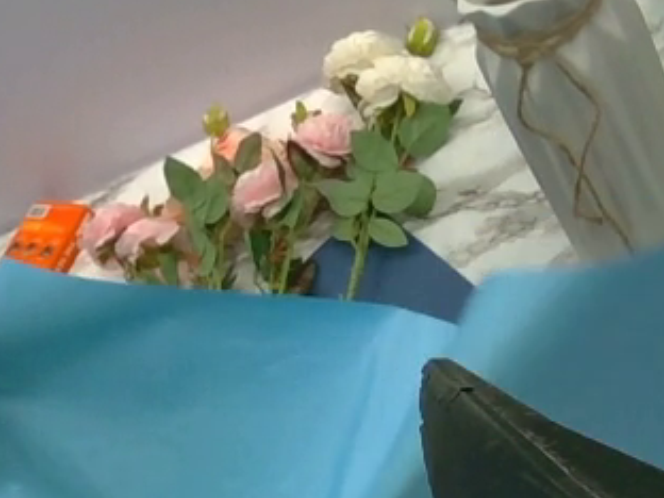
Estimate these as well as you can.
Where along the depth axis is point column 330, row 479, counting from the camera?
around 52.2 cm
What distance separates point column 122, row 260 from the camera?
around 76.1 cm
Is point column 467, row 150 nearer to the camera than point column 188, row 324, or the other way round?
point column 188, row 324
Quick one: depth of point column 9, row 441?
around 51.6 cm
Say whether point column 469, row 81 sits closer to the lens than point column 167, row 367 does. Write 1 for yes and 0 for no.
0
